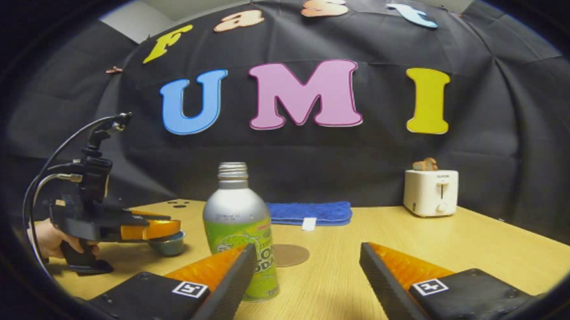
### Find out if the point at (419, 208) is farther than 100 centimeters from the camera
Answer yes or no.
no

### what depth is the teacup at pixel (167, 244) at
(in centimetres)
Around 28.4 centimeters.

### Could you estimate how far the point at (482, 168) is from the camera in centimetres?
51.5 centimeters or so.

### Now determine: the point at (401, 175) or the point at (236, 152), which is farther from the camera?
The point at (236, 152) sits farther back.

